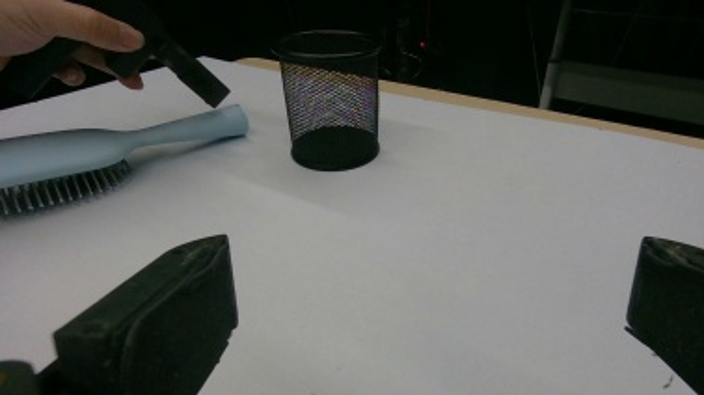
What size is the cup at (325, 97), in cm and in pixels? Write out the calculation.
Actual span ~ 12.3 cm
Endpoints: (325, 30), (325, 170)
Apparent span = 170 - 30 = 140 px
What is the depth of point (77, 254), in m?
0.27
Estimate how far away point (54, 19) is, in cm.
26.6
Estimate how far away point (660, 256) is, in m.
0.08
